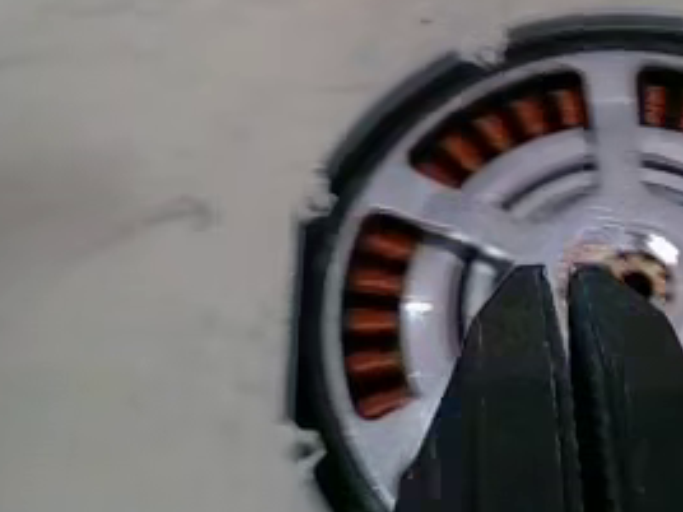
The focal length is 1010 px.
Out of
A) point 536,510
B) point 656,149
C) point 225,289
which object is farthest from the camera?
point 225,289

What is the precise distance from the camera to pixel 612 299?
0.089m

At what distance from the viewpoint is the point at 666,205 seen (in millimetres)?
131

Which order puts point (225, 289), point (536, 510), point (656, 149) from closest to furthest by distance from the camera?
point (536, 510)
point (656, 149)
point (225, 289)

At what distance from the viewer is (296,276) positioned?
0.138 meters

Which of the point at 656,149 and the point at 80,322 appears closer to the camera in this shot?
the point at 656,149

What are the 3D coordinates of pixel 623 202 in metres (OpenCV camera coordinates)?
(0.038, -0.007, 0.132)

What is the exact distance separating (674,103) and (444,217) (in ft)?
0.122

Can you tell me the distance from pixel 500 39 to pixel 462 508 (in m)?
0.132

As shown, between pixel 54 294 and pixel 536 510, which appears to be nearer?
pixel 536 510

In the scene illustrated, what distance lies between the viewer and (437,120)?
0.143 metres

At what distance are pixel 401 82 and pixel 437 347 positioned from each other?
7.0 centimetres

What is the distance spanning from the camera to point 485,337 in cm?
8.7

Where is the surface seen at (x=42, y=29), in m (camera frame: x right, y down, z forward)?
(-0.060, -0.046, 0.206)

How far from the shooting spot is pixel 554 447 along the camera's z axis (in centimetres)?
7.2

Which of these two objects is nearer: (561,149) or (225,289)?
(561,149)

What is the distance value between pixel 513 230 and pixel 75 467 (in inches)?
3.05

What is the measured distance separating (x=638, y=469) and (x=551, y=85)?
0.278 ft

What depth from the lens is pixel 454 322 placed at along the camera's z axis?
5.22 inches

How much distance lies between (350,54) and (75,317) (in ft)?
0.225

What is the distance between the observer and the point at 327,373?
0.426ft

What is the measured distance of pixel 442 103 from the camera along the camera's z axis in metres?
0.143

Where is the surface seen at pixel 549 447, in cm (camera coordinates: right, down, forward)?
(1.5, 1.3, 7.2)
